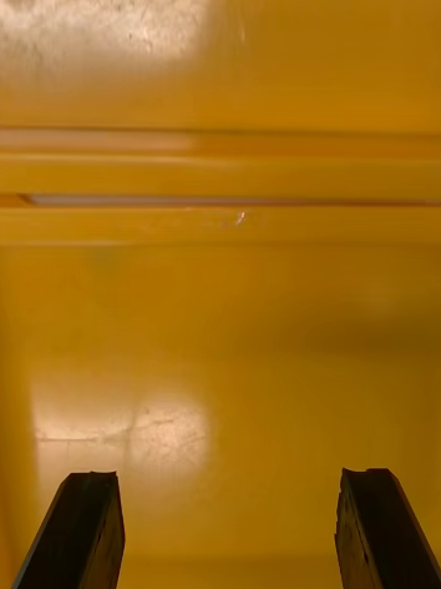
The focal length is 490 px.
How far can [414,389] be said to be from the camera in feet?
0.914

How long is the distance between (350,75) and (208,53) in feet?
0.217

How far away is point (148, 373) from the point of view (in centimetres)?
27.5

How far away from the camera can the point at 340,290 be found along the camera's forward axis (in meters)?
0.256

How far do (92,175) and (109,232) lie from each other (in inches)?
0.84

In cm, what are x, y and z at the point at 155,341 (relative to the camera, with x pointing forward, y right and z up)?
(26.7, -3.5, -2.5)

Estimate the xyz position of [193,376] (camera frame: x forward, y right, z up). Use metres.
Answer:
(0.275, -0.015, -0.045)

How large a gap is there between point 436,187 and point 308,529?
0.236 metres

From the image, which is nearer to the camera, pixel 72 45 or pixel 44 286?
pixel 72 45

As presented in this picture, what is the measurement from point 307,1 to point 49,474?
290 mm

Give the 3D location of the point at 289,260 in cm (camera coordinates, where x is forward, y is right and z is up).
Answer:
(25.0, 3.5, 1.8)

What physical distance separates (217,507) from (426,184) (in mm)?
231

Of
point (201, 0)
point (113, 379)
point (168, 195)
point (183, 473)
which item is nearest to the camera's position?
point (168, 195)

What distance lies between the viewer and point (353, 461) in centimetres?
29.7

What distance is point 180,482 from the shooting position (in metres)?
0.302

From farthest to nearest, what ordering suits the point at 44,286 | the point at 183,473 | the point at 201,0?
the point at 183,473, the point at 44,286, the point at 201,0

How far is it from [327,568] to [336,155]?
27.6 centimetres

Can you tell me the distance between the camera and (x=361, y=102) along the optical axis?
0.221m

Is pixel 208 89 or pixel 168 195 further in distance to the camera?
pixel 208 89

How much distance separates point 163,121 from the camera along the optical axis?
0.736ft

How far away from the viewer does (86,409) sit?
11.16 inches

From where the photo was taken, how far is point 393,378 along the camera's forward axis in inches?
10.86
